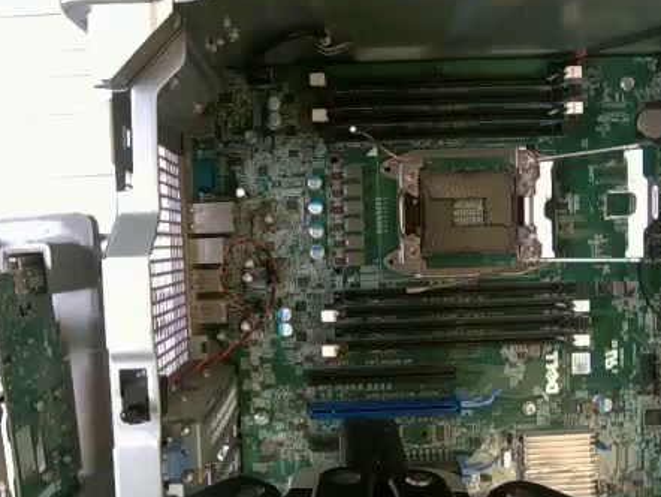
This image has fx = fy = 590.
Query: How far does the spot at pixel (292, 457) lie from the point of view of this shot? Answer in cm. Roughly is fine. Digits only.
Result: 36
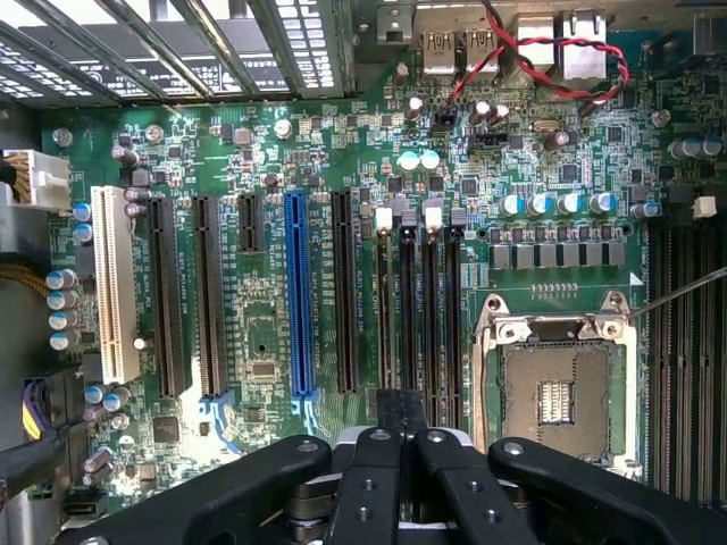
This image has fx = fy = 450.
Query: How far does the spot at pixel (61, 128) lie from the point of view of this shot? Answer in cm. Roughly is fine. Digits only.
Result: 20
